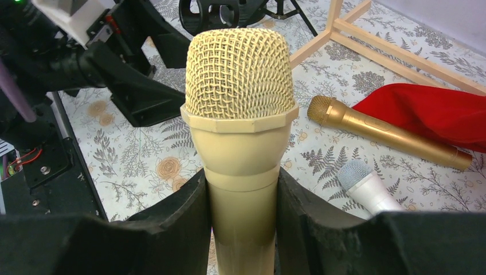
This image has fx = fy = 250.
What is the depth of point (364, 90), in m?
0.45
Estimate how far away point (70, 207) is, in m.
0.38
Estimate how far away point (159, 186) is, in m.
0.39
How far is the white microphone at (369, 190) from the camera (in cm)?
31.8
